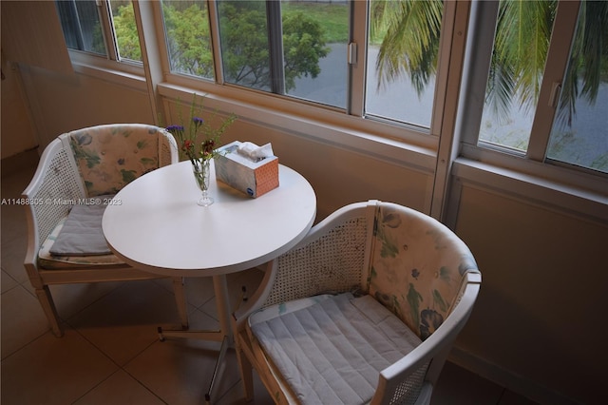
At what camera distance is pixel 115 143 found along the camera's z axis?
2.21 metres

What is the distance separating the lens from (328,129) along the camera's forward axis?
1896 mm

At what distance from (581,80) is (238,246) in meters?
1.11

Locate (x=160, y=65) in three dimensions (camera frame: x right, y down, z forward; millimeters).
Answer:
(-787, -751, 2562)

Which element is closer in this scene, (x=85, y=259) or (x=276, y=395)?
(x=276, y=395)

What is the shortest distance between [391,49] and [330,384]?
1156 mm

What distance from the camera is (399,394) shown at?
45.2 inches

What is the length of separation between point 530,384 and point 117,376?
5.26 feet

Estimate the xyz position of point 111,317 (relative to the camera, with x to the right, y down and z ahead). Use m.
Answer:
(-0.90, 0.53, 2.19)

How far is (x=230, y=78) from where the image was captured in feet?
7.63

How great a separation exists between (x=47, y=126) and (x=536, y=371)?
3.56 metres

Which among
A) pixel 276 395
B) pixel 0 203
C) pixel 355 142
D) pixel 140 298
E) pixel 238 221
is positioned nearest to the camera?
pixel 276 395

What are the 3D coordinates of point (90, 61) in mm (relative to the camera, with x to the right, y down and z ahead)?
(-1385, -916, 3043)

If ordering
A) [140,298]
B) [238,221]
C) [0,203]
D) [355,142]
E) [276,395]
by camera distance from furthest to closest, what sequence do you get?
[0,203], [140,298], [355,142], [238,221], [276,395]

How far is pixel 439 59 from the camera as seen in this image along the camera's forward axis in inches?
62.2

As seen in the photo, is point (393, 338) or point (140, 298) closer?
point (393, 338)

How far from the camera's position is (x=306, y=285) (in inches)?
62.4

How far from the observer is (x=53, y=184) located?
2.06m

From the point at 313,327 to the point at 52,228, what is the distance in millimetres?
1281

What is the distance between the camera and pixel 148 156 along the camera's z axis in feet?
7.31

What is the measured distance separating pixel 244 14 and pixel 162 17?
58 centimetres

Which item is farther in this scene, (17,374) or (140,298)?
(140,298)

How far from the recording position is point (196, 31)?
237cm
